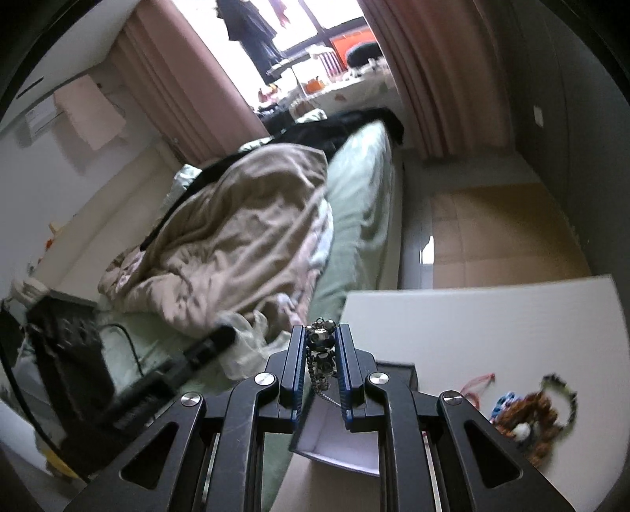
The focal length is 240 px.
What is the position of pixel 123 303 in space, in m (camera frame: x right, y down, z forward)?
(-0.905, 0.152, 0.852)

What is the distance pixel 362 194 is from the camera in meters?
0.584

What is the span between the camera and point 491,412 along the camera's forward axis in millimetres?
170

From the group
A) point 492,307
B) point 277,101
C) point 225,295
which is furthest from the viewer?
point 277,101

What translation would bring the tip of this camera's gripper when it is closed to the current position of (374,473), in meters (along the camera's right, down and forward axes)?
(0.047, 0.138, 0.022)

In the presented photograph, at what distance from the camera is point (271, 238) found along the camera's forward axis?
1.575ft

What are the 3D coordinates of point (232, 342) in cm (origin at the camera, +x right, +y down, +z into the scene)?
(-6.4, 5.2, 16.6)

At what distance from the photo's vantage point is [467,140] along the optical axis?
1103 millimetres

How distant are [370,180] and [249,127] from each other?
131.4 cm

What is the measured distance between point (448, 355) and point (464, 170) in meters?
1.302

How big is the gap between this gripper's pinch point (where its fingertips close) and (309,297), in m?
0.273

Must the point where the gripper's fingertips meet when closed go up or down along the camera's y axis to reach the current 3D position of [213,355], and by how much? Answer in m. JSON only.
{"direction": "down", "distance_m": 0.022}

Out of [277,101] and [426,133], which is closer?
[426,133]

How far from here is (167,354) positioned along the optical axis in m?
0.475

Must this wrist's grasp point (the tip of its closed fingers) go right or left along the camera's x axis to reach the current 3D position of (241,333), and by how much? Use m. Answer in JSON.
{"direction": "left", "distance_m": 0.060}

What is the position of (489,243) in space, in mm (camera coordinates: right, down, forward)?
(672, -110, 780)

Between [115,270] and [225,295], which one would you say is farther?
[115,270]

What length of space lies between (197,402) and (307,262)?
38.3cm

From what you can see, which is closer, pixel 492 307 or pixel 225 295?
pixel 492 307

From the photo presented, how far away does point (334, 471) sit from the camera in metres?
0.200

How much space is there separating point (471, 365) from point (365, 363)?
210 mm

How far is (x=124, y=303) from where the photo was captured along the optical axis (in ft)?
2.751

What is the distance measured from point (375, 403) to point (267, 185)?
1.884 ft

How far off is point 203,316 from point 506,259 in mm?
957

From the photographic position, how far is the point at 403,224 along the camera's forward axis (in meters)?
1.074

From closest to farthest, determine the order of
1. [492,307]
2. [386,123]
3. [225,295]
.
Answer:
[492,307] < [225,295] < [386,123]

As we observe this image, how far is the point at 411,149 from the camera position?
4.423 ft
